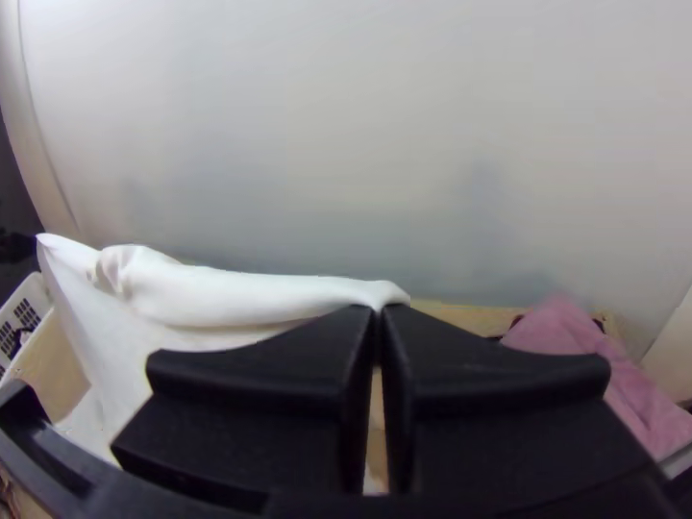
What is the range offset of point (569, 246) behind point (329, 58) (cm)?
8.2 centimeters
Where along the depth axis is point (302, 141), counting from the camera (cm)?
48.6 centimeters
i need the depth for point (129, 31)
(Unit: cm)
41.9 centimeters
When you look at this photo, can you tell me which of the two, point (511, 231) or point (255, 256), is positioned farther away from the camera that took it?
point (255, 256)
